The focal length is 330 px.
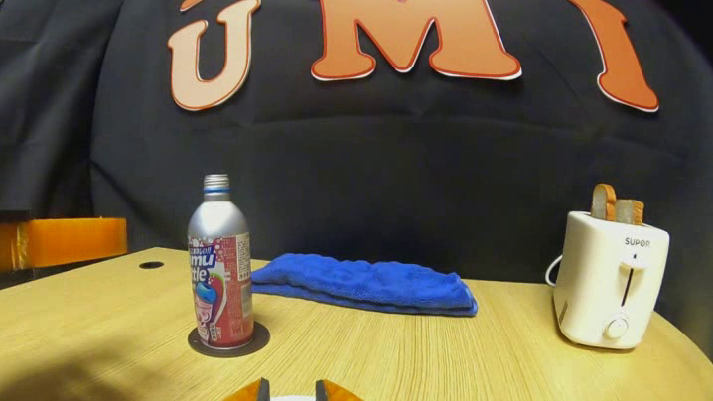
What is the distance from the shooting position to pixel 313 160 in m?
0.597

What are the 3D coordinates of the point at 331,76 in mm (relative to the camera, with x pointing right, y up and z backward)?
(-36, 270, -567)

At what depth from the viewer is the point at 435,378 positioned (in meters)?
0.247

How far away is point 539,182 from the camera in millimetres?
469

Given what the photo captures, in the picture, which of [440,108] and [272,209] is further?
[272,209]

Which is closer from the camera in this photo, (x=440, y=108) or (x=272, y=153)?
(x=440, y=108)

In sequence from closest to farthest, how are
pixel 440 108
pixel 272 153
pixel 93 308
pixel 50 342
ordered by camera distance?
pixel 50 342 < pixel 93 308 < pixel 440 108 < pixel 272 153

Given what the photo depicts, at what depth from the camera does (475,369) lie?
0.259 metres

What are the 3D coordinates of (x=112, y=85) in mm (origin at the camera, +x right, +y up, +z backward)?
(-816, 520, -817)

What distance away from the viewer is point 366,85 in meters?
0.548

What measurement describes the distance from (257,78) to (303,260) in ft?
1.460

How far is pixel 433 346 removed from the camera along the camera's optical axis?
1.029 ft

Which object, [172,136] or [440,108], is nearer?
[440,108]

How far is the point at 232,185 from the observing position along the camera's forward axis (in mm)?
658

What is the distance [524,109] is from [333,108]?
0.343 meters

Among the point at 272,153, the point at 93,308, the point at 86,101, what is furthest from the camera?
the point at 86,101

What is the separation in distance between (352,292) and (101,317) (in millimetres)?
374

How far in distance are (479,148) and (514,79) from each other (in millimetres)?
157

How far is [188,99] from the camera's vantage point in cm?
69.1

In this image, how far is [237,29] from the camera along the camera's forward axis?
633 mm

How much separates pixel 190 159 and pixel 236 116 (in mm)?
179

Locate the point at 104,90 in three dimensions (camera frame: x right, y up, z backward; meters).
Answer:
(-0.870, 0.517, -0.830)

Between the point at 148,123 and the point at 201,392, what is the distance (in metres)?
0.841
